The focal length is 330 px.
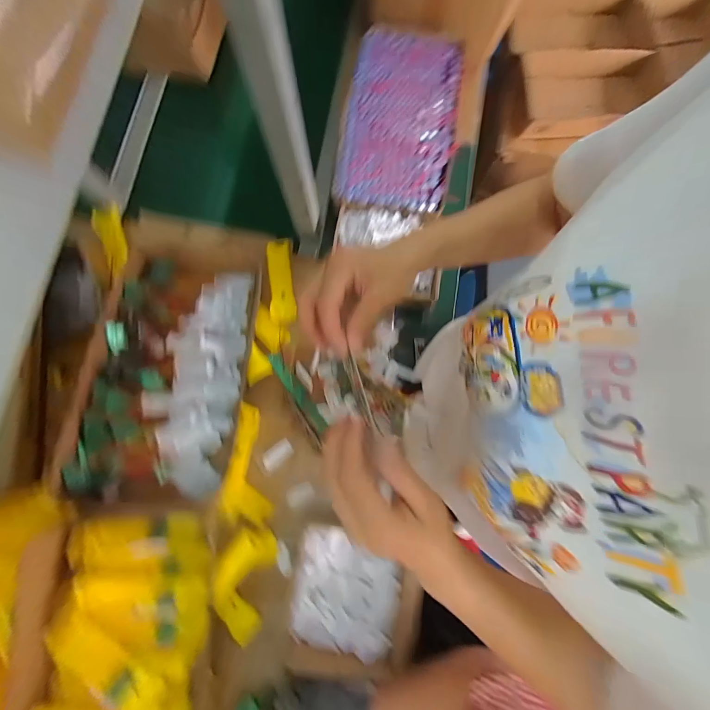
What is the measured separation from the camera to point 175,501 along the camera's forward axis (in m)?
0.494

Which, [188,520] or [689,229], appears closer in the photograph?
[689,229]

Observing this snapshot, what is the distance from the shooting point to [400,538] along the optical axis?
24.2cm

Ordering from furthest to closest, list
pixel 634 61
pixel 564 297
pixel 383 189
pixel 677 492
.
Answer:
pixel 634 61
pixel 383 189
pixel 564 297
pixel 677 492

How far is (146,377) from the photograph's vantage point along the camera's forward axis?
1.692 ft

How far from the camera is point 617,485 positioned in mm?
177

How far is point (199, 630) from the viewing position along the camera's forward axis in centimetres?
47.4

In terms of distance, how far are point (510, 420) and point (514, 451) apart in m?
0.021

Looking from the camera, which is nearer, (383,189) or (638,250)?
(638,250)

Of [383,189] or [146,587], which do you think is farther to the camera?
[383,189]

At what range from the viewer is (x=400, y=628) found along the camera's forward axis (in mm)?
560

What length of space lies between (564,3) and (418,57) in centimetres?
64.6

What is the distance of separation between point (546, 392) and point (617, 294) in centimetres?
6.9

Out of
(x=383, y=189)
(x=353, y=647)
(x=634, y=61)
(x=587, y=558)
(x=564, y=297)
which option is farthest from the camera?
(x=634, y=61)

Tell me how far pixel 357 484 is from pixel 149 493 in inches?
15.94

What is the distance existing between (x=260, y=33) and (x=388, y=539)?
18.75 inches

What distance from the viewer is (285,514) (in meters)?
0.588

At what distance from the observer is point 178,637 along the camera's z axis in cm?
46.3

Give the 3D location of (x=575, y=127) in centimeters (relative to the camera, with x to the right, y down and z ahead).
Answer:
(59.2, -61.3, 89.0)

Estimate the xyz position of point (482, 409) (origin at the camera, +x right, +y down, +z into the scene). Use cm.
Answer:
(9.8, 4.2, 25.5)

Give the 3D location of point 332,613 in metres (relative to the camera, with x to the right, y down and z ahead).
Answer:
(-0.038, 0.433, 0.555)

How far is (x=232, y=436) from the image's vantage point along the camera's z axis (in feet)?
1.808
